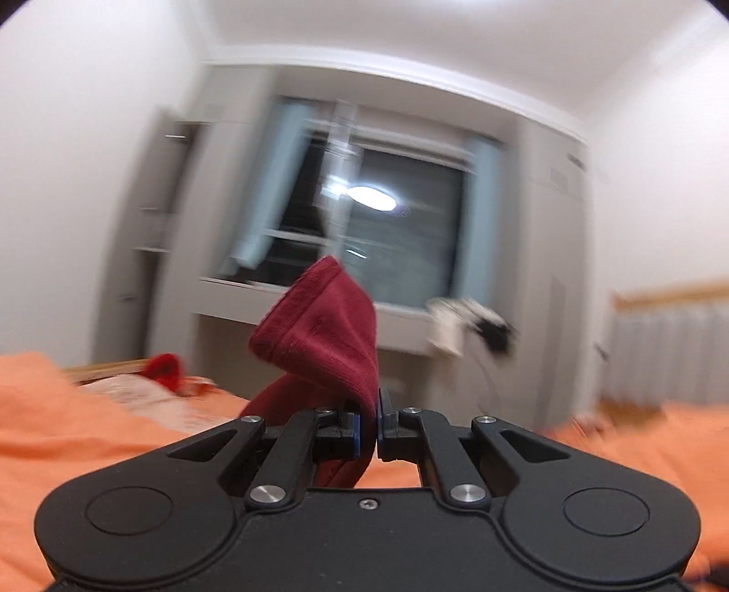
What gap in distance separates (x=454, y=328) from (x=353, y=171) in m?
1.543

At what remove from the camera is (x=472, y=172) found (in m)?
2.301

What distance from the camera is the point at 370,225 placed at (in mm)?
2519

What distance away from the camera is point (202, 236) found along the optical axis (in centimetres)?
163.3

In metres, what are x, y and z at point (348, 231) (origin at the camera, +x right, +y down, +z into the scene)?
(-0.169, -0.621, 2.490)

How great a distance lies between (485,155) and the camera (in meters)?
2.276

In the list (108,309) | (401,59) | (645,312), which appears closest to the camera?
(645,312)

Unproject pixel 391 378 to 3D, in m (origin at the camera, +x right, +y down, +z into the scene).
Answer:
(0.129, 0.417, 2.202)

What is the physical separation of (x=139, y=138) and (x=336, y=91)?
137.0 cm

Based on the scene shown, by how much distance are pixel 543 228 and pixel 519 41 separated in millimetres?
1230

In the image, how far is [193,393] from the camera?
1039 mm

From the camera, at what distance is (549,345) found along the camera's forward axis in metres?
1.781

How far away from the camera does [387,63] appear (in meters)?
1.807

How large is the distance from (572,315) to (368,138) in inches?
75.52

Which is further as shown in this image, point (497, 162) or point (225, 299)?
point (497, 162)

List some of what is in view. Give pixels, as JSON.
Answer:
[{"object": "blurred window", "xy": [392, 236]}, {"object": "sleeve cuff", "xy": [319, 337]}]

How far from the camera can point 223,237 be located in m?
1.801

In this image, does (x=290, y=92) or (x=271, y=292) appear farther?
(x=290, y=92)
